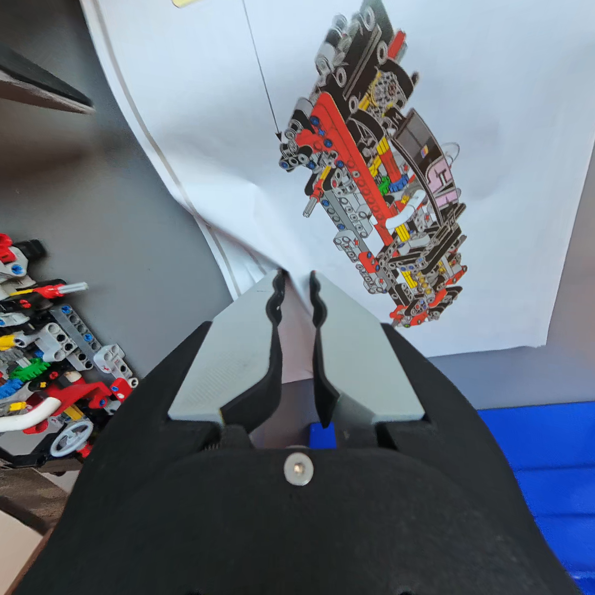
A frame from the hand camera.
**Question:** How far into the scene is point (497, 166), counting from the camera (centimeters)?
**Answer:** Approx. 12.1 cm.

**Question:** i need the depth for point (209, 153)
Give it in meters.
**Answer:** Approx. 0.120 m.

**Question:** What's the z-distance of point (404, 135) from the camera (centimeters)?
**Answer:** Approx. 11.5 cm.

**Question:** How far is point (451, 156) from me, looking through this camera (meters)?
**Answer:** Approx. 0.119 m.

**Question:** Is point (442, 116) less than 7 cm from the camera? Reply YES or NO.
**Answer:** NO.

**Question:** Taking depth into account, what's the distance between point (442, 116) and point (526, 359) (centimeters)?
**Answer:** Approx. 18.4 cm.

